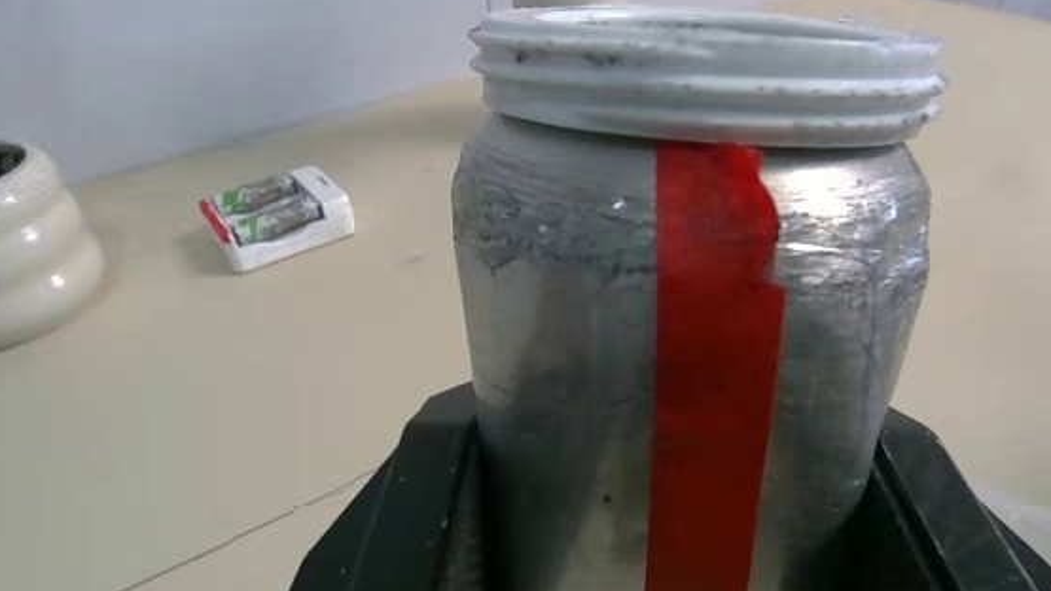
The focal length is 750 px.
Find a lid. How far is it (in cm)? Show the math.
Location: (631, 71)
Endpoints: (474, 60), (941, 91)
Span in pixels = √((941 − 474)² + (91 − 60)²) = 468 px
Real span ≈ 3.9 cm
Distance from the camera = focal length × real span / span in pixels = 750 × 3.9 / 468 = 6.2 cm
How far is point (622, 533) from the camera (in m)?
0.067
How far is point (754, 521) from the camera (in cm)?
6.6
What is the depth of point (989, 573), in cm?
6.0
